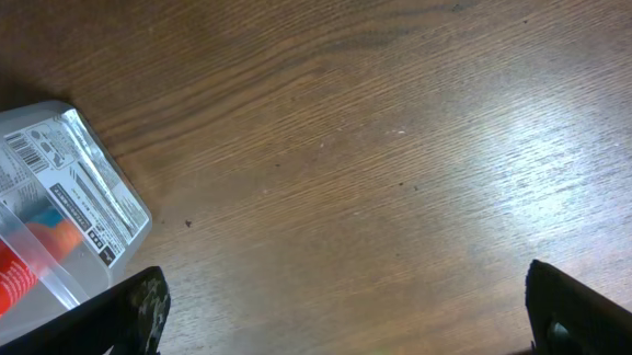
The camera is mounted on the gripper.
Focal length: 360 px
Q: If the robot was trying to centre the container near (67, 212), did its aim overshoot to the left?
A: no
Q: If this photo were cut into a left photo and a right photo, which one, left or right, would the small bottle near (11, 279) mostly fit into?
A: left
